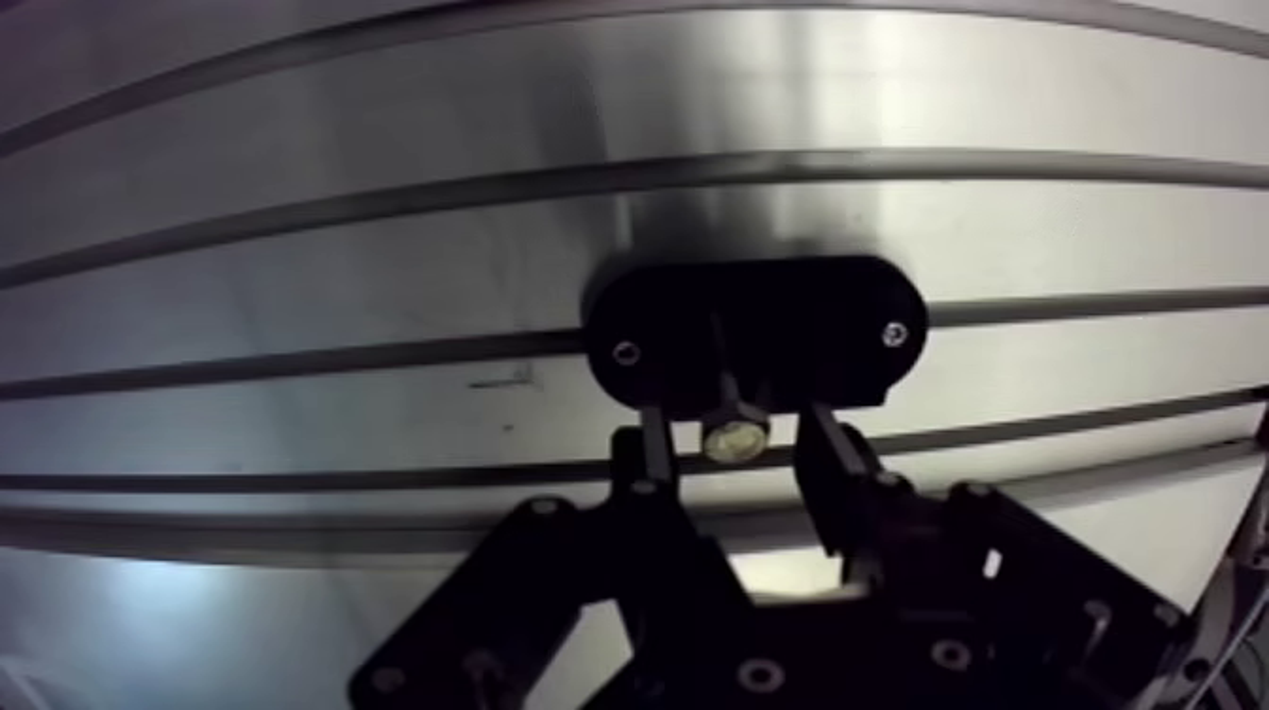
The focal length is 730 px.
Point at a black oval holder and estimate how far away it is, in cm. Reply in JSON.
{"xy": [812, 312], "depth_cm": 20.1}
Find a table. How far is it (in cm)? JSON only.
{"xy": [378, 246], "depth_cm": 20.6}
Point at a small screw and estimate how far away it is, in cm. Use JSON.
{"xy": [626, 354], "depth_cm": 21.3}
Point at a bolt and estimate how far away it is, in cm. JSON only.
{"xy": [733, 442], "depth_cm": 18.1}
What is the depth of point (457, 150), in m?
0.19
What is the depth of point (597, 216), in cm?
20.2
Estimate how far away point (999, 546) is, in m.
0.12
